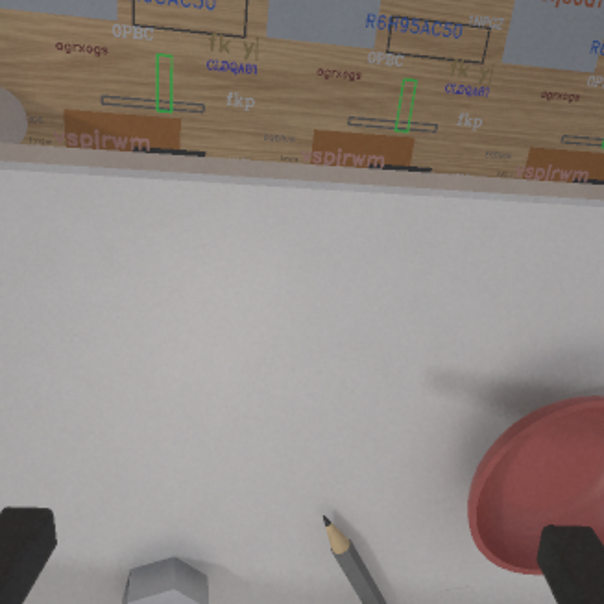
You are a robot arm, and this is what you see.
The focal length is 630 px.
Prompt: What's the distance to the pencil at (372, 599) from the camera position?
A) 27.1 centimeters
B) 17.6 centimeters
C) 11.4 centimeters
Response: A

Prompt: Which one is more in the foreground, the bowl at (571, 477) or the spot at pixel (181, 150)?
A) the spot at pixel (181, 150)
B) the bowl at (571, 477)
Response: B

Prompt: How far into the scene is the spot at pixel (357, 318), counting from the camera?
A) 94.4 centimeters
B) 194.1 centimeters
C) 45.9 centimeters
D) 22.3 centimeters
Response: D

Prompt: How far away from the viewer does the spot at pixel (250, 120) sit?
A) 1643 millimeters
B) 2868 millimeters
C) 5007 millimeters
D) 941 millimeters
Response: D

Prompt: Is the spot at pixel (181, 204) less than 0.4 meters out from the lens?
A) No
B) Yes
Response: B

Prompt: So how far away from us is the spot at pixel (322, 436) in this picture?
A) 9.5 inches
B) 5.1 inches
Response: A

